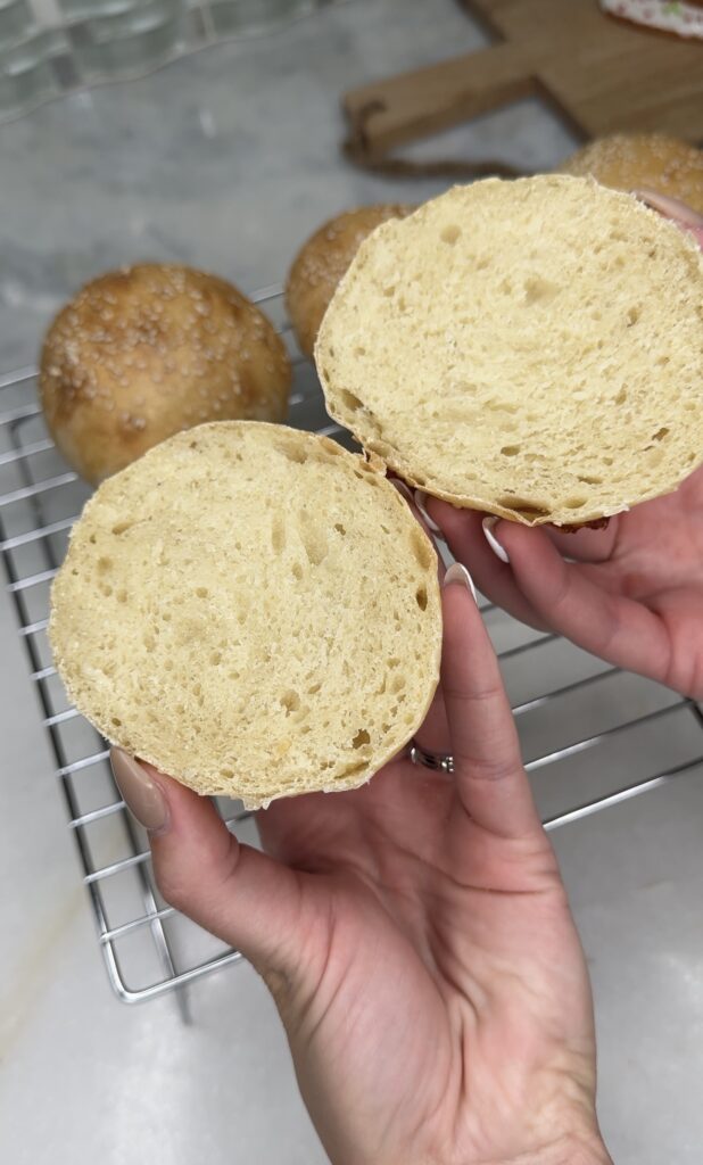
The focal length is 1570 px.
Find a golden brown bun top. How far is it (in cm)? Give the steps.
Position in the image: (155, 364)
Edge pixels: (43, 396), (273, 329)
Apparent size = √((273 - 43)² + (396 - 329)²) = 240 px
Physical size ≈ 8.5 cm
Depth = focal length × physical size / apparent size = 1570 × 8.5 / 240 = 55.6 cm
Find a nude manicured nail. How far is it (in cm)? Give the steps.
Position in the image: (140, 791)
Edge pixels: (113, 748), (163, 832)
Apparent size = √((163 - 113)² + (832 - 748)²) = 98 px
Physical size ≈ 2.6 cm
Depth = focal length × physical size / apparent size = 1570 × 2.6 / 98 = 41.7 cm
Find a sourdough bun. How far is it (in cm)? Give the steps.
Position in the image: (251, 614)
Edge pixels: (73, 537), (433, 691)
Apparent size = √((433 - 73)² + (691 - 537)²) = 392 px
Physical size ≈ 10.8 cm
Depth = focal length × physical size / apparent size = 1570 × 10.8 / 392 = 43.3 cm
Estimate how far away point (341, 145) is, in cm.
71.5
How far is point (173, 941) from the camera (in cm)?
53.2
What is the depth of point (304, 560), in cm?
43.8
